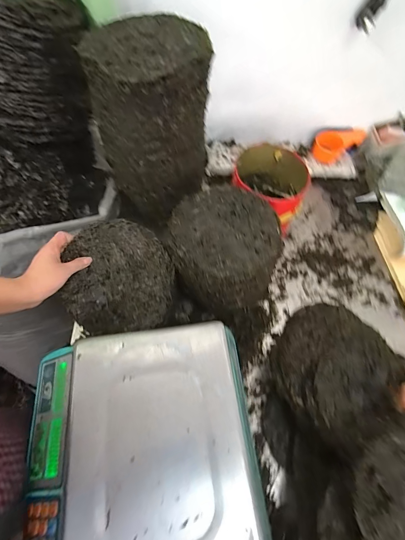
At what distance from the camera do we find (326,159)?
859 mm

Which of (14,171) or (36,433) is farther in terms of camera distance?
(14,171)

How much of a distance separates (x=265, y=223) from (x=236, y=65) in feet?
1.483

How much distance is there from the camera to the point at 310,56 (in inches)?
27.92

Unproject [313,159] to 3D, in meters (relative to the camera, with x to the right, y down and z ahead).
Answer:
(0.324, -0.320, 0.873)

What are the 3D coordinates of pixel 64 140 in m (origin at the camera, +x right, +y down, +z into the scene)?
(-0.297, -0.278, 0.643)

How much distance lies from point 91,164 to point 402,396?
83.2 centimetres

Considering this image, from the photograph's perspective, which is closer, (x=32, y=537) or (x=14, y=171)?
(x=32, y=537)

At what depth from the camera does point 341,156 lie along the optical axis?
864 millimetres

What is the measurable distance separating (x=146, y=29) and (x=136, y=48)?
6.0 cm

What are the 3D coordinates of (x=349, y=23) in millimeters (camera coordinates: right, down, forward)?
(318, -532, 647)

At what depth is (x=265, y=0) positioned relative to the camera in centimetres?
62.6

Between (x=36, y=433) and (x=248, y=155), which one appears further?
(x=248, y=155)

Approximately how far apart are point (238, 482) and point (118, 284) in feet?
1.144

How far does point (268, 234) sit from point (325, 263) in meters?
0.282

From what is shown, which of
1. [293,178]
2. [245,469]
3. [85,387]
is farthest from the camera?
[293,178]

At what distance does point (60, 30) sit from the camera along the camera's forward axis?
548 mm

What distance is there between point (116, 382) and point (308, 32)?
32.14 inches

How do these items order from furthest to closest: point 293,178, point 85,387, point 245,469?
point 293,178, point 85,387, point 245,469

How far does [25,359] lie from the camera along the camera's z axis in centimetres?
92.2

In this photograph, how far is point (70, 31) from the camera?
0.556m

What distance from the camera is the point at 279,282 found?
28.27 inches

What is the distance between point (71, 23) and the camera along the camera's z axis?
1.822ft
